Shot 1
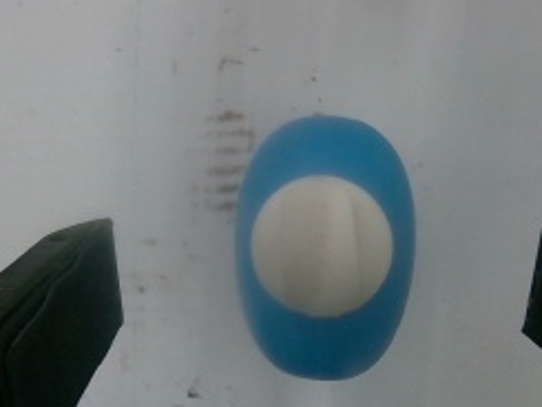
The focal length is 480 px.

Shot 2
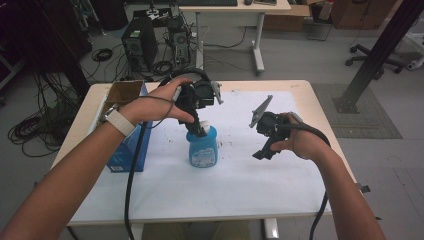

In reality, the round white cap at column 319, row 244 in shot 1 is 3.1 centimetres wide.
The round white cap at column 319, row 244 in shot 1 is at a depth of 10.4 centimetres.
